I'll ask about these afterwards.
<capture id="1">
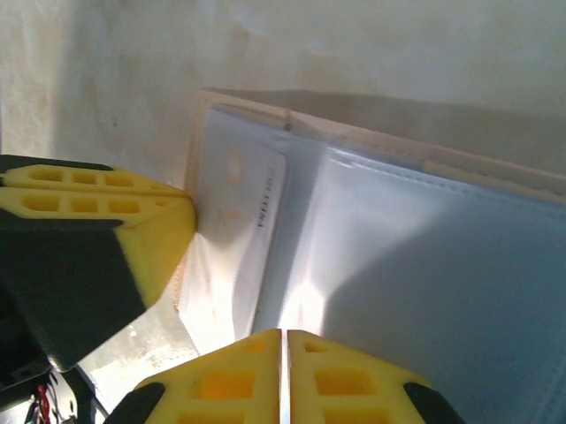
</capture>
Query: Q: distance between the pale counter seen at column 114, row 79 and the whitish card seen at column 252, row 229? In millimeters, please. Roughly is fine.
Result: 123
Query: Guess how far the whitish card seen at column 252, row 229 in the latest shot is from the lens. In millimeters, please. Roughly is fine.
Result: 130
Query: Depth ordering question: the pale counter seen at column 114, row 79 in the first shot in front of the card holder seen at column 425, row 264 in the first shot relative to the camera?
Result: no
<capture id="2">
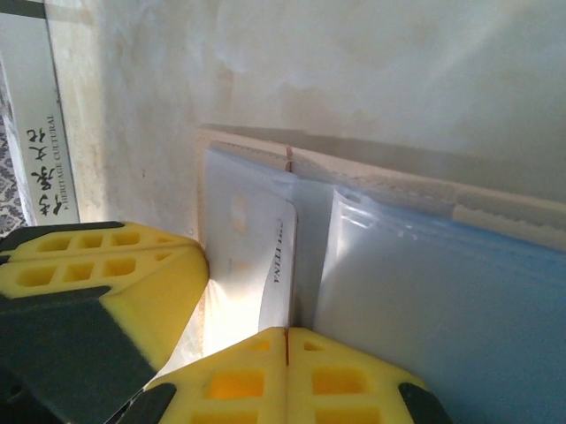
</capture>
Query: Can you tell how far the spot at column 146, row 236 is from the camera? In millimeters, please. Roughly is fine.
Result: 133
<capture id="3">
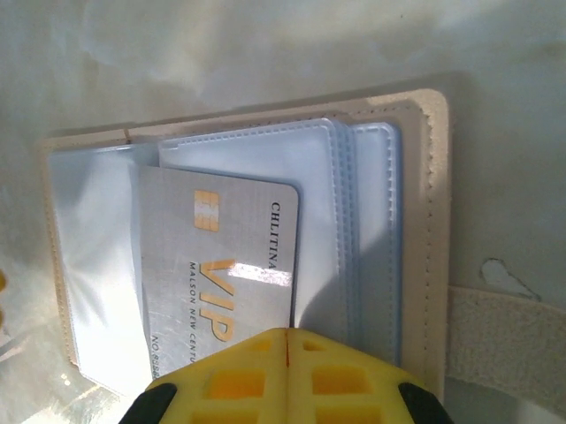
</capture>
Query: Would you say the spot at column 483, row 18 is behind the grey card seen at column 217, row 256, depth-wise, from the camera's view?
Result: no
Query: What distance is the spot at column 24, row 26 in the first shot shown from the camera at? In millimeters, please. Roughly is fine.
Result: 254
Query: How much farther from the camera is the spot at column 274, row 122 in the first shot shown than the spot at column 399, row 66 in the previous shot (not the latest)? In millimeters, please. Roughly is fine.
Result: 52
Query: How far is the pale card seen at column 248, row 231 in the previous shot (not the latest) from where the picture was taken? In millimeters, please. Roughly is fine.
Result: 121
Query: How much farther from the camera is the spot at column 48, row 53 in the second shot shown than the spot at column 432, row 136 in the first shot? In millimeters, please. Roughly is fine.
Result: 234
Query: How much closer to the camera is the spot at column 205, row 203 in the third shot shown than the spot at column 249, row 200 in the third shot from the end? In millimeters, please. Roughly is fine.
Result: 30
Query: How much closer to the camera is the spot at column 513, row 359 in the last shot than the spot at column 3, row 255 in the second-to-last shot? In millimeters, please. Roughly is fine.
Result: 42
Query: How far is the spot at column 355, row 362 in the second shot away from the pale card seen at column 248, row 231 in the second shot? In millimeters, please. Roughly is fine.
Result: 62
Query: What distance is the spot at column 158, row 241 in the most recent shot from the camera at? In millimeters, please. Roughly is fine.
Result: 113
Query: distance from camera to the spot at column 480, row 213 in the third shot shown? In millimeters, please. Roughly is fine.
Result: 72
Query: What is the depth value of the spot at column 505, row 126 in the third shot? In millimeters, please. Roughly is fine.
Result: 68
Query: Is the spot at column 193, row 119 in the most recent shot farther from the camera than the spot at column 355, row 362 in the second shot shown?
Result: yes
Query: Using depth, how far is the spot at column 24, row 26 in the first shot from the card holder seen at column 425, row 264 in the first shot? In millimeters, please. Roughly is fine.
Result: 321
